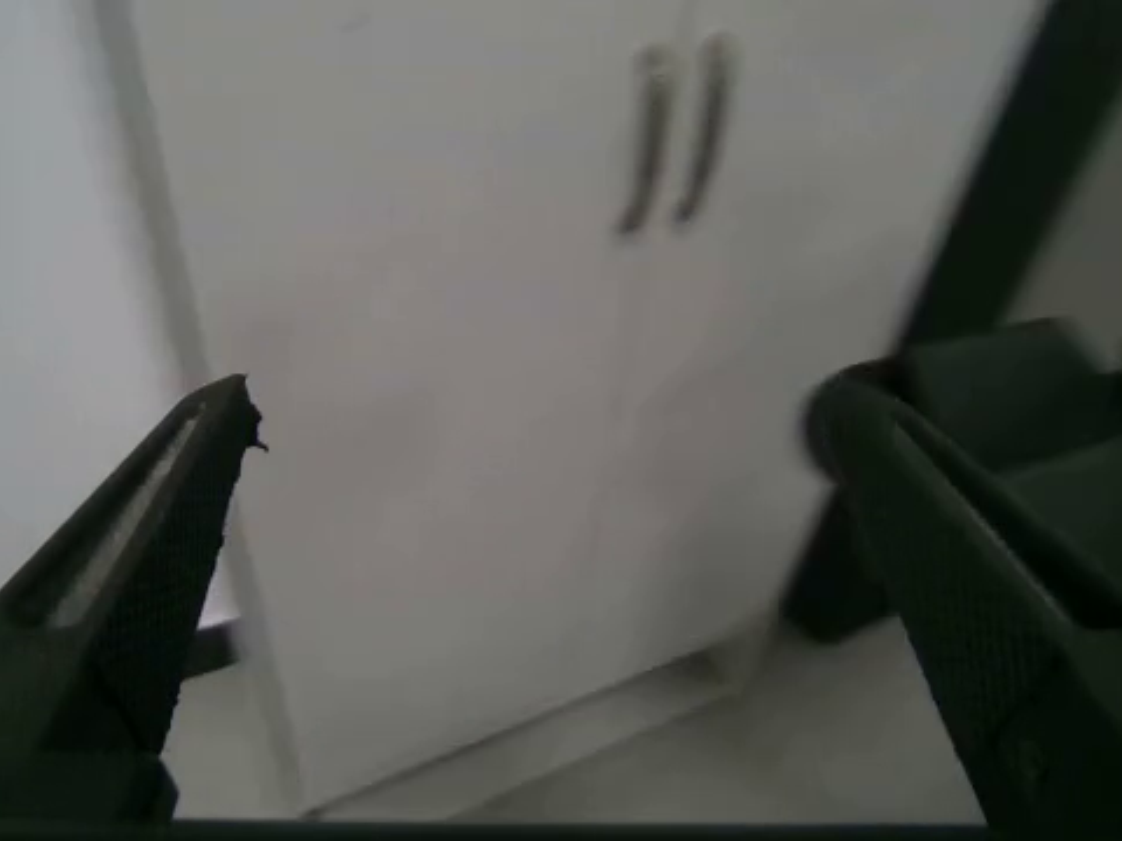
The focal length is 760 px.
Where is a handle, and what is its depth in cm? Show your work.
Position in the image: (658, 78)
Edge pixels: (639, 227), (657, 48)
Size in the image = √((657 - 639)² + (227 - 48)²) = 180 px
Physical size ≈ 5.9 cm
Distance = focal length × physical size / size in the image = 760 × 5.9 / 180 = 24.9 cm
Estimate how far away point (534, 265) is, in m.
0.27
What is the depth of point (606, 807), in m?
0.62
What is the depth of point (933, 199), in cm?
36.1
